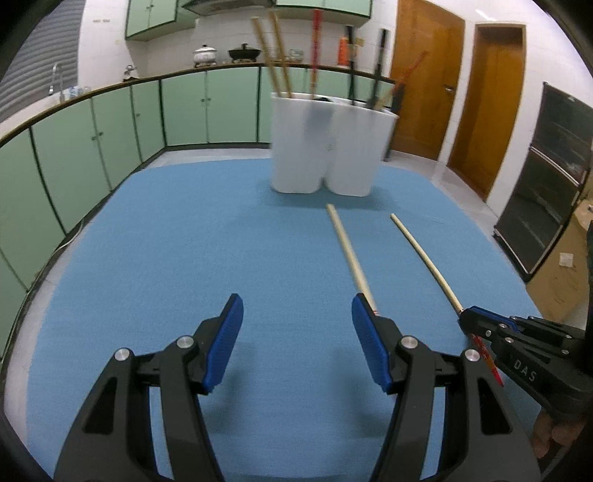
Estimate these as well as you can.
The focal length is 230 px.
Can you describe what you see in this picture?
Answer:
I see a blue work surface in a kitchen with green cabinets, where two thin sticks lie in front of a pair of white holders containing more sticks, with my open gripper jaws in the foreground and another black gripper at the right.
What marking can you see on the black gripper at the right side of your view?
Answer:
It has pale lettering on its side that includes "LAS".
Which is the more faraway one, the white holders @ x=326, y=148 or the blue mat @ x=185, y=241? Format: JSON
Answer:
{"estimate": "white holders"}
